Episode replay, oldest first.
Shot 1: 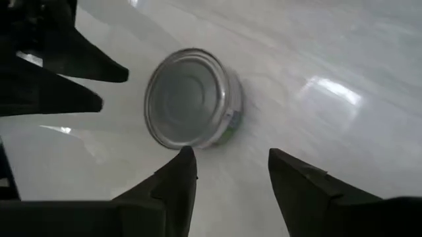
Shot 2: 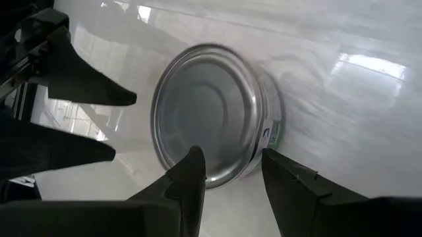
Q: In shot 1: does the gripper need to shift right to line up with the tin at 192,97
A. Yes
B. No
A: B. No
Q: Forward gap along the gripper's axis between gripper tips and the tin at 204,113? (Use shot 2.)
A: 1.4 cm
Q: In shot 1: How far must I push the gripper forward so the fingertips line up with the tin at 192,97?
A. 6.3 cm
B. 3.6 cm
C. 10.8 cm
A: A. 6.3 cm
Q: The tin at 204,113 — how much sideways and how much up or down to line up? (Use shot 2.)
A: Left 1.5 cm; up 1.8 cm
